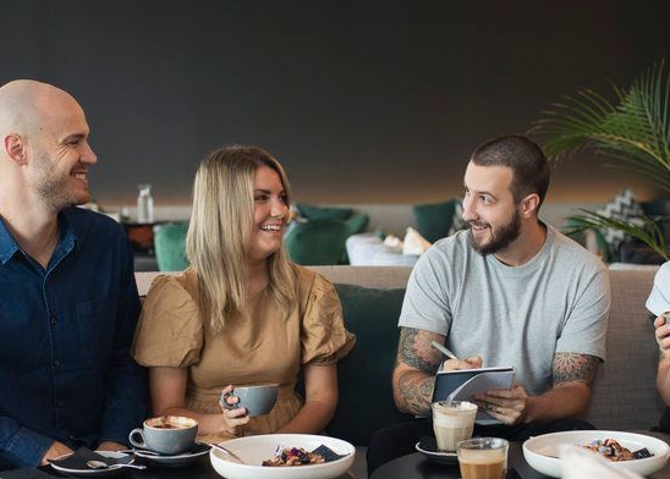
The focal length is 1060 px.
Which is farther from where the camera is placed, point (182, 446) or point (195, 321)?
point (195, 321)

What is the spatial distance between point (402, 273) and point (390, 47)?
614cm

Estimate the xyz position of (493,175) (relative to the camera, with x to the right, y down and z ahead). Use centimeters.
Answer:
(42, -17, 280)

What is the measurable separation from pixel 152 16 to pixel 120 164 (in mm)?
1299

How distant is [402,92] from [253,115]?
1328 mm

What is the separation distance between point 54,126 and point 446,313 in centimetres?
111

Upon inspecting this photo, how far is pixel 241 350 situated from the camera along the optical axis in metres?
2.76

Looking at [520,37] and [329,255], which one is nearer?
[329,255]

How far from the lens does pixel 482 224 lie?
2792 mm

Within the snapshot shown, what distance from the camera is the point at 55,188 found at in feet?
8.52

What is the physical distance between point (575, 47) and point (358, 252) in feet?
15.9

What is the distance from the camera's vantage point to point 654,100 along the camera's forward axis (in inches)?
156

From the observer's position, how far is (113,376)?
2.74m

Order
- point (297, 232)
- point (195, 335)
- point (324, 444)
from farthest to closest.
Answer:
point (297, 232), point (195, 335), point (324, 444)

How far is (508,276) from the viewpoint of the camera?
282 centimetres

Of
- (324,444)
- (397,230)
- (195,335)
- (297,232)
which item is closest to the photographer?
(324,444)

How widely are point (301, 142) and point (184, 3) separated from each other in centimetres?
155

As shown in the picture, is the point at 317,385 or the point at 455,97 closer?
the point at 317,385

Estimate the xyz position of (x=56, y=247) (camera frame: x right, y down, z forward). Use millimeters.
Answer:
(-679, 22, 2659)

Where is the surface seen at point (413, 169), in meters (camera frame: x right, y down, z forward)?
(0.71, -0.63, 9.46)

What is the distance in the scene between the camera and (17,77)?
9354 mm

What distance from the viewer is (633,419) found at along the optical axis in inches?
124

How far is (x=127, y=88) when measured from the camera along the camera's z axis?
933cm
